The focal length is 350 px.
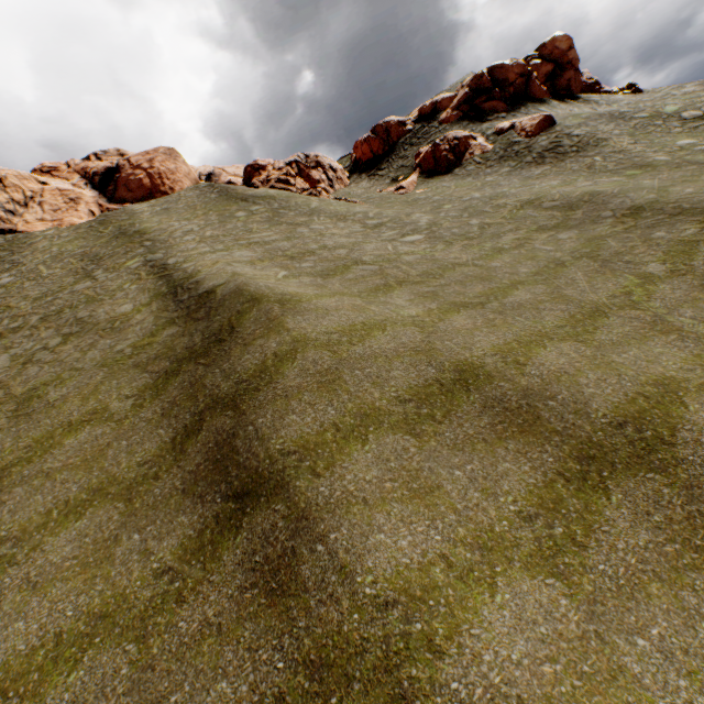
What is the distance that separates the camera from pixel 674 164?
70.6 feet

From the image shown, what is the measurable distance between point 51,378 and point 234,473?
1006 cm

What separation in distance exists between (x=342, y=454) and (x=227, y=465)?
2.64 meters

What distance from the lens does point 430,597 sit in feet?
17.3

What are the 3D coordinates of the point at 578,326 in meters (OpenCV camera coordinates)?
(6.99, -0.80, 10.88)

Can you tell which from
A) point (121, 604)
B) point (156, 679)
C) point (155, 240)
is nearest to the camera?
point (156, 679)

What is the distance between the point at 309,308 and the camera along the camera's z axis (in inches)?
478

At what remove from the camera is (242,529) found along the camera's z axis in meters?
6.63

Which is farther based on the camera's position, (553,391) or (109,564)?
(553,391)

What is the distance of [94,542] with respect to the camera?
7492 millimetres

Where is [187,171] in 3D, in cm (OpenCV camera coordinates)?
(-1784, -1963, 3819)

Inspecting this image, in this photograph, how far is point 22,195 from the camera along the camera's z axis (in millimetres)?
32812

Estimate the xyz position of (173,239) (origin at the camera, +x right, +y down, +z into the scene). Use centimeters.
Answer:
(-1163, -734, 2291)

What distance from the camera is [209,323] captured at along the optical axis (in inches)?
506

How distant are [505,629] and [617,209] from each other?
20307mm

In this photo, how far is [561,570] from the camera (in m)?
5.69

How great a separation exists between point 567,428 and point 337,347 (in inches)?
236

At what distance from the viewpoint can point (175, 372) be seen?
11547 mm

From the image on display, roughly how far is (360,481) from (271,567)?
6.90 feet

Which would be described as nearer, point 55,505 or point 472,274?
point 55,505

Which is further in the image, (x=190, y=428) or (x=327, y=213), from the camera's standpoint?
(x=327, y=213)

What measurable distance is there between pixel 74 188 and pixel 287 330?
37379 mm

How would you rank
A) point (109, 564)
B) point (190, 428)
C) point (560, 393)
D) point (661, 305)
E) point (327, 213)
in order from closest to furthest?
point (109, 564) → point (560, 393) → point (190, 428) → point (661, 305) → point (327, 213)
